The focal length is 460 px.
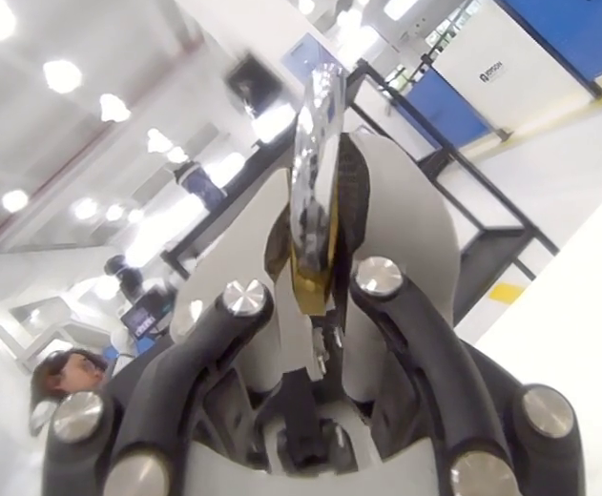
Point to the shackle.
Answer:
[319, 132]

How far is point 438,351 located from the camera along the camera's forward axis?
0.256 ft

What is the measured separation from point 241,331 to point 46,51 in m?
4.94

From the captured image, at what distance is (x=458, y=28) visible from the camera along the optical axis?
3186 mm

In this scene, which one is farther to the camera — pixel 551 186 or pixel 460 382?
pixel 551 186

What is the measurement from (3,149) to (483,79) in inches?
187.92

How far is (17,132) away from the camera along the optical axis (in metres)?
4.69

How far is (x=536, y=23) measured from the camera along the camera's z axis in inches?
105.32

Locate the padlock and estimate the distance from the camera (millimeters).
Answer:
(307, 268), 107 millimeters

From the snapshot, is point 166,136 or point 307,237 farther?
point 166,136

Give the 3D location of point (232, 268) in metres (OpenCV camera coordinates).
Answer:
(-0.014, 0.004, 0.098)

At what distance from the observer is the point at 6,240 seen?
5.91 m

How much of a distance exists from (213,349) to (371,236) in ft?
0.14

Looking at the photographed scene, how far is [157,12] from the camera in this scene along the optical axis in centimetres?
457.6

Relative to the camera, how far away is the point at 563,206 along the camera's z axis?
227.2 cm

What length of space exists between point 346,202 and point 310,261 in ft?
0.05

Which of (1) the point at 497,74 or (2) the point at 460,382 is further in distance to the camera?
(1) the point at 497,74

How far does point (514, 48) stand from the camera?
2967 millimetres

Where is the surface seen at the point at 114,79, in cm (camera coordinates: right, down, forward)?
(-210.6, -186.9, 500.2)
